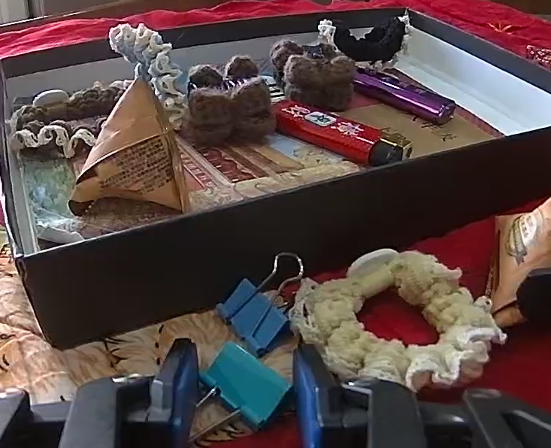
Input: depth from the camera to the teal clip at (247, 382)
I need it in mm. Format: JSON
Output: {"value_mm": 153}
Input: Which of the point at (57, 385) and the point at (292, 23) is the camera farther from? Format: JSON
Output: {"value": "point at (292, 23)"}
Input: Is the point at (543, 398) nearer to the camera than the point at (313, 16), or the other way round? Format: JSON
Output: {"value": "point at (543, 398)"}
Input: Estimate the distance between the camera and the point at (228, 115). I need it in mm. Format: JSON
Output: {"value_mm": 275}
